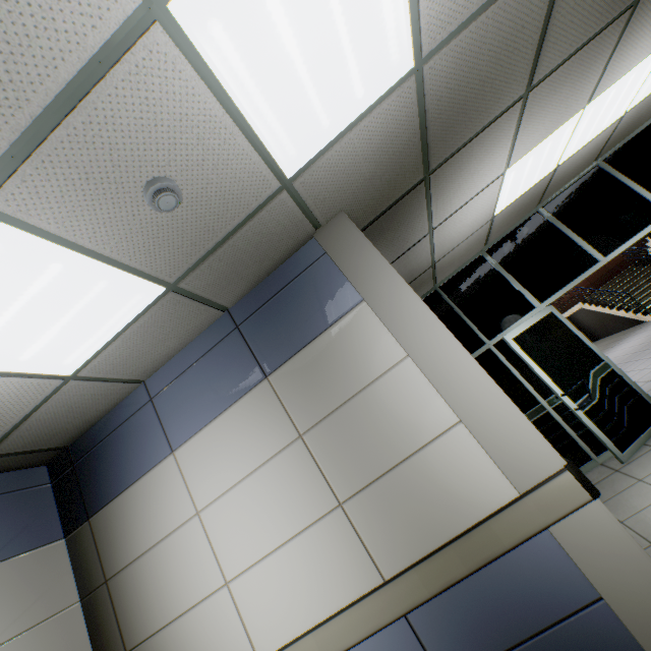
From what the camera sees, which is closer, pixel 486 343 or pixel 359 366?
pixel 359 366

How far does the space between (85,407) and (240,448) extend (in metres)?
1.37

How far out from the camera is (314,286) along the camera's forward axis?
8.14 feet

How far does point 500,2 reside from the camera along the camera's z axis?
184cm

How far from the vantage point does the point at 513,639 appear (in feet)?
5.49

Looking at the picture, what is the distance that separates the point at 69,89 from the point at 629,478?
5.50m

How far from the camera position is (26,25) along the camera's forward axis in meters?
0.98

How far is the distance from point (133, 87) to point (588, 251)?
5.88 meters

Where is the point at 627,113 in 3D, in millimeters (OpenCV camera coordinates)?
(3923, -2759, 4234)

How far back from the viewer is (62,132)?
1.22 m

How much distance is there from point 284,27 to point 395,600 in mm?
2886

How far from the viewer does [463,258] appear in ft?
17.1

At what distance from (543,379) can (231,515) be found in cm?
417

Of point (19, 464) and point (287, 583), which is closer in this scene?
point (287, 583)

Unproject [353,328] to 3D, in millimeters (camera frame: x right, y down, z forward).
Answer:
(198, 18, 2309)

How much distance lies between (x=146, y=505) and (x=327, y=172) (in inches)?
112

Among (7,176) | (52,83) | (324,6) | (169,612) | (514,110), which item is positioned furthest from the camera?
(514,110)

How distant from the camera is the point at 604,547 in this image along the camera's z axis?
1.61 metres

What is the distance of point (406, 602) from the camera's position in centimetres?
182

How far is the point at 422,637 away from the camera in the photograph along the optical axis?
180 cm

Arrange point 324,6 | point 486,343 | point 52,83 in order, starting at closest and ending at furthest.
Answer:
point 52,83, point 324,6, point 486,343

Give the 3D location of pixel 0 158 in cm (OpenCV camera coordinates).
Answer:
(-119, -61, 119)

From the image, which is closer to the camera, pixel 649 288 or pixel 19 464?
pixel 19 464
